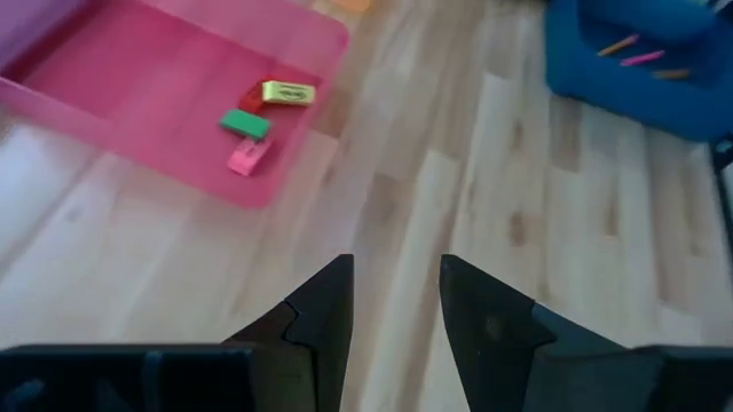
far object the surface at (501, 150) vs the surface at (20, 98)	the surface at (501, 150)
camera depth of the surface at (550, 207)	15 inches
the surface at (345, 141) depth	15 inches
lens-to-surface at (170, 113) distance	13 inches
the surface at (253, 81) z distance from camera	15 inches
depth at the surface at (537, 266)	14 inches
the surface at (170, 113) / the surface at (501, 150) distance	13 inches
